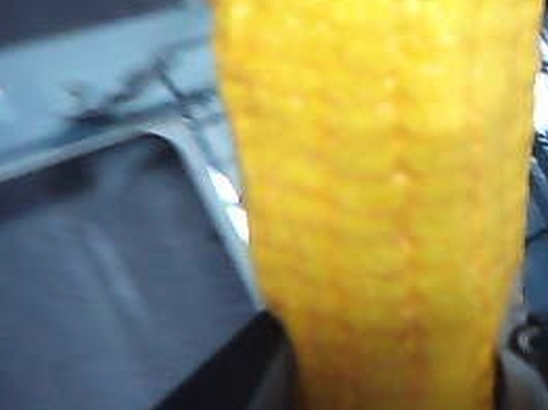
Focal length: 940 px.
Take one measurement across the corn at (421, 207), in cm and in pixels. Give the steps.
True size ≈ 3.3 cm
Opposite edges: (245, 207), (526, 207)
Apparent size = 526 - 245 = 281 px
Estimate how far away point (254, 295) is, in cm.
31.7
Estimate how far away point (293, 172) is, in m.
0.102
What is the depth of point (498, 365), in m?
0.113
